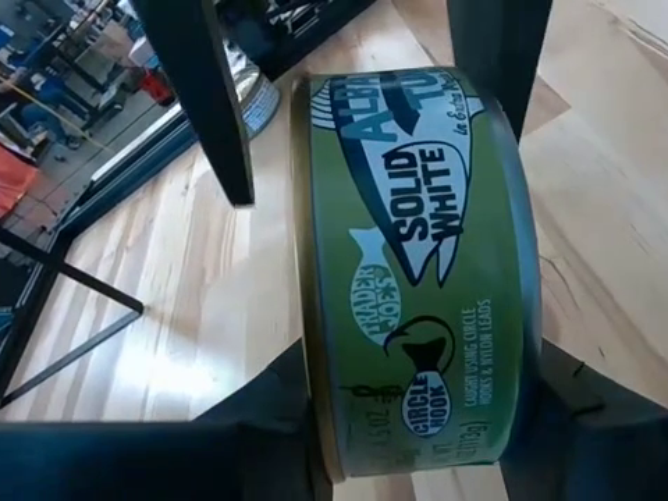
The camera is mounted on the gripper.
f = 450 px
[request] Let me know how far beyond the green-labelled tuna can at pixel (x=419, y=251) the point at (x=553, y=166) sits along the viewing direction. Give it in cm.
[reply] by 14.3 cm
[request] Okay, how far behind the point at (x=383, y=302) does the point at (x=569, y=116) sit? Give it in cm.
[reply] Depth difference is 15.4 cm.
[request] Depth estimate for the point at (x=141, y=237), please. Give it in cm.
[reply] Maybe 48.6 cm.
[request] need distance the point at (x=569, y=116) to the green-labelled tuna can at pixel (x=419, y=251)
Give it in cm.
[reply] They're about 19.9 cm apart.
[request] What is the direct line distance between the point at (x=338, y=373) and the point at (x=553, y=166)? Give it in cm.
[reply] Best guess: 18.4 cm.
